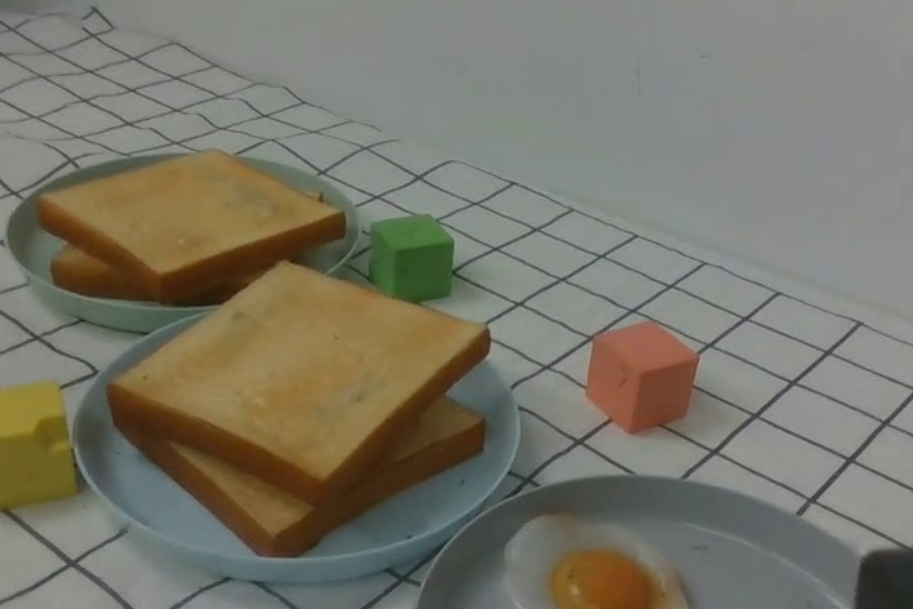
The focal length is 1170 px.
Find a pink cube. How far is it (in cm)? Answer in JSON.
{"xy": [644, 363], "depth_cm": 52.5}
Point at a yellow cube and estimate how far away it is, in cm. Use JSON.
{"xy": [18, 418], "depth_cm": 45.9}
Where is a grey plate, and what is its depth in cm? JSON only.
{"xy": [770, 573], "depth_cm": 46.1}
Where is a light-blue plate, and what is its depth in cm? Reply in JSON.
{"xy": [414, 521], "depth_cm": 47.4}
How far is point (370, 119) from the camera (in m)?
0.815
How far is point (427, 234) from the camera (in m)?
0.614
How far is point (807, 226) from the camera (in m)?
0.648
